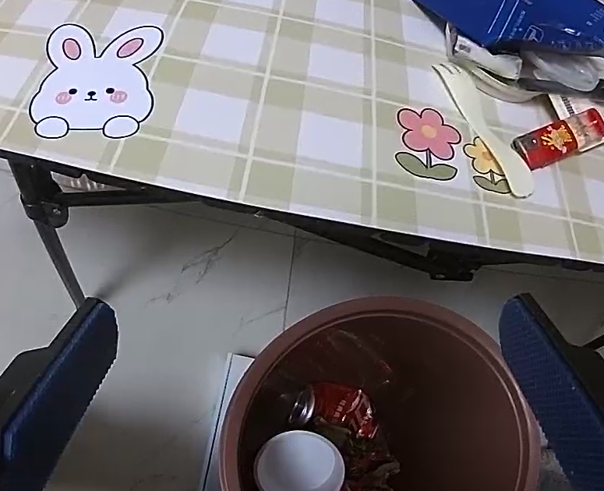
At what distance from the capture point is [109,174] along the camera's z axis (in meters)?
0.22

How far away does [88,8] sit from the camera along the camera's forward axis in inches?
10.47

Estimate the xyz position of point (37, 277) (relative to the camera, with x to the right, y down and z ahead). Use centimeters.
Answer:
(-40.6, 6.3, 66.2)

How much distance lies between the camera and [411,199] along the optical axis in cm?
24.9

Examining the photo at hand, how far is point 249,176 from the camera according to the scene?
23.5cm

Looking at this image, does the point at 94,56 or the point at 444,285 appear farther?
the point at 444,285

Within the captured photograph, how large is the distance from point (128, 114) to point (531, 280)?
0.82m

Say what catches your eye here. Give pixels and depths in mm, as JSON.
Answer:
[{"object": "white cup", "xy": [298, 468], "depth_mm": 435}]

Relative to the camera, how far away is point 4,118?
0.712 ft

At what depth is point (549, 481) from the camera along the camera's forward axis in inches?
19.98

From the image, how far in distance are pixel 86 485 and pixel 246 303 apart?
36.8 centimetres

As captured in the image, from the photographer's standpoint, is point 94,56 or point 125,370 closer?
point 94,56

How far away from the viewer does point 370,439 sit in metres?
0.53

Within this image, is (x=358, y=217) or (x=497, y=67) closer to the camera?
(x=358, y=217)

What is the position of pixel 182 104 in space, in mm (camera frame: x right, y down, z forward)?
(-65, -75, 246)

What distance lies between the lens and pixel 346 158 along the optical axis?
252mm

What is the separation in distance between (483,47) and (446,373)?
1.025 ft

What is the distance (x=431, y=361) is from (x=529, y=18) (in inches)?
12.89
